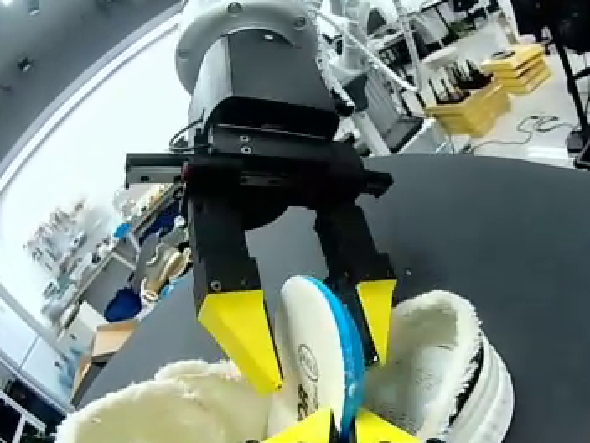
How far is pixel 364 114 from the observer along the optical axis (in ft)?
4.637

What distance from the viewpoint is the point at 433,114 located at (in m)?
2.087

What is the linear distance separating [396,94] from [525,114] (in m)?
0.845

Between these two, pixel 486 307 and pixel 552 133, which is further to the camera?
pixel 552 133

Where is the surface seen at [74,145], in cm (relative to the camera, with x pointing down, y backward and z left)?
(-111.7, -397.7, 292.5)

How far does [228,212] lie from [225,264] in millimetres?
25

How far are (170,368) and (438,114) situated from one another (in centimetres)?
227.6

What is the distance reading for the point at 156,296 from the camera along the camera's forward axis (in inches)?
48.26

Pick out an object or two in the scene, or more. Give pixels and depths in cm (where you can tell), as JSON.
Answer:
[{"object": "shoe", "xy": [455, 373]}, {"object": "insole", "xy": [314, 338], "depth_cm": 11.2}]

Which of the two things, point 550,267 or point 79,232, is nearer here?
point 550,267

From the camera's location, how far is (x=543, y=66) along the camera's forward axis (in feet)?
6.653

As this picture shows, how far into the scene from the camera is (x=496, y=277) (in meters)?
0.185

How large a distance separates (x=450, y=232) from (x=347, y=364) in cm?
18.5

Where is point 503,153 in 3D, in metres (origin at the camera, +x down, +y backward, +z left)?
(-0.410, -1.655, -1.097)

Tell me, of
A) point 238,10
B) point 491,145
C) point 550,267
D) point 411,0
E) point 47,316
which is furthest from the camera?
point 411,0

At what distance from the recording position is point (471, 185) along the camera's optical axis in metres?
0.276

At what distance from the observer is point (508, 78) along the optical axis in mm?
2071

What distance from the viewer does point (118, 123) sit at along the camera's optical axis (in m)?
4.147
